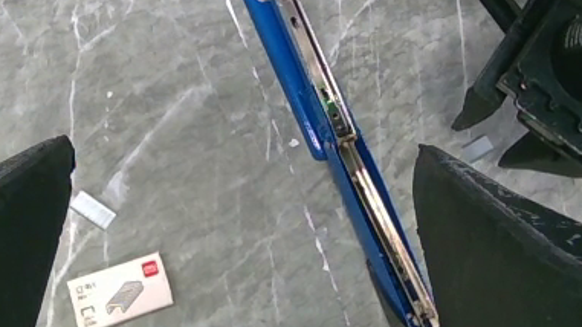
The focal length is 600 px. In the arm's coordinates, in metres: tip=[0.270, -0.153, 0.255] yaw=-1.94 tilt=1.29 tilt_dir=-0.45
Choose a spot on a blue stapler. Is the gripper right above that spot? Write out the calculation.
Blue stapler: at (333, 138)
Where the gripper would land: (152, 259)
Error right in the picture ≈ 0.110 m
Error up in the picture ≈ 0.081 m
Picture right, in the arm's axes = (cos(yaw), sin(yaw)) = (cos(-1.94), sin(-1.94)) = (-0.361, -0.933)
Picture up, in the arm's axes = (-sin(yaw), cos(yaw)) = (0.933, -0.361)
Move = error right * picture right + error up * picture up = 0.110 * (-0.361, -0.933) + 0.081 * (0.933, -0.361) = (0.036, -0.132) m
Target = tip + move = (0.270, -0.153) + (0.036, -0.132) = (0.306, -0.285) m
Distance to move = sqrt(0.036^2 + (-0.132)^2) = 0.137 m
Lined up (within 0.02 m)? 0.137 >= 0.02, so no
